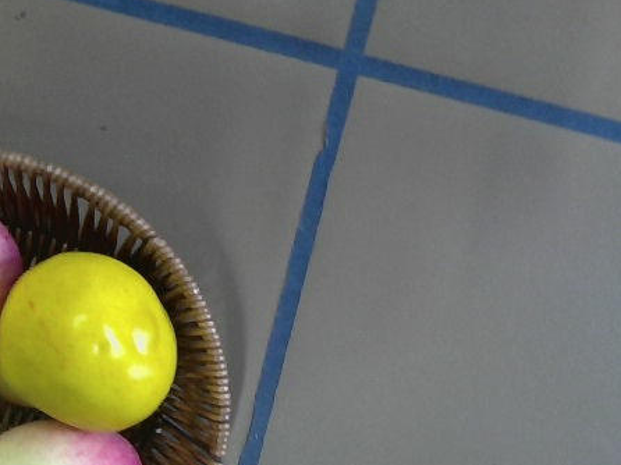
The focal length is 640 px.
the yellow fruit at column 85, row 348 width estimate:
7.2 centimeters
